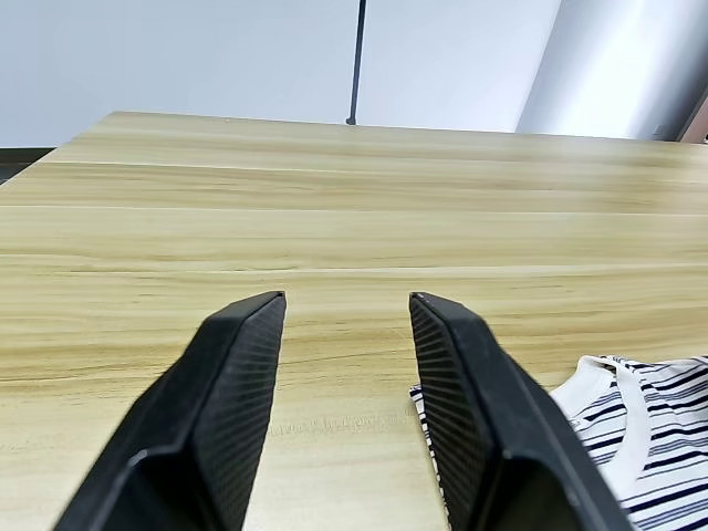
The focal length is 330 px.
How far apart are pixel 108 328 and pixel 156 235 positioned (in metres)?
0.14

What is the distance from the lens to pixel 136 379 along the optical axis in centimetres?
23.3

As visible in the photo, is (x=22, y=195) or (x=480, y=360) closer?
(x=480, y=360)

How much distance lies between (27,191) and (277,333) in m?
0.53

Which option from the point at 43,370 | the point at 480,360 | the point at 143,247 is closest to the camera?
the point at 480,360

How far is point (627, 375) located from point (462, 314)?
0.28m

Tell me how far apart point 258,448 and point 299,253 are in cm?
30.5

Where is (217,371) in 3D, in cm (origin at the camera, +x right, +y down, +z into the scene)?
(-2.5, 1.6, 6.0)

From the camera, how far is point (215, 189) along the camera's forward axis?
1.523ft

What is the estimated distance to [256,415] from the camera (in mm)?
73

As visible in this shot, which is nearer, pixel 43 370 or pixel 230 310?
pixel 230 310

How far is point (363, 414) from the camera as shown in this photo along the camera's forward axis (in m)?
0.23

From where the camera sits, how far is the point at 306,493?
0.19 metres

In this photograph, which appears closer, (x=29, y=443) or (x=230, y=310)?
(x=230, y=310)

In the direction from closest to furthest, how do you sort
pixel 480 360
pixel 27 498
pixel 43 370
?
pixel 480 360 < pixel 27 498 < pixel 43 370

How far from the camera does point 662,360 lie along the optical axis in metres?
0.29

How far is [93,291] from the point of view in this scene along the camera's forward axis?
29.5 cm

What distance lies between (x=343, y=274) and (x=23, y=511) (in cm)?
27.3

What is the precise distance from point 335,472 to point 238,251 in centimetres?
24.7

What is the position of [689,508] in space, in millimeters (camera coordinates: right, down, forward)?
(202, 136, 197)

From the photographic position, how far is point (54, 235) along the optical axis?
1.155 ft

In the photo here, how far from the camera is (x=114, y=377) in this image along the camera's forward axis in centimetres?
23.3

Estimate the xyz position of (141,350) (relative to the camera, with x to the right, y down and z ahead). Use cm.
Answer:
(-16.3, 5.0, 25.3)
